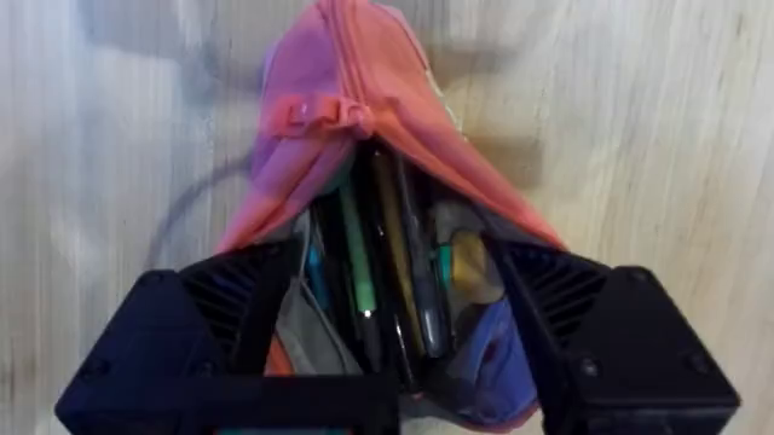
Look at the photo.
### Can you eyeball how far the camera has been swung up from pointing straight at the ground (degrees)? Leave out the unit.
12

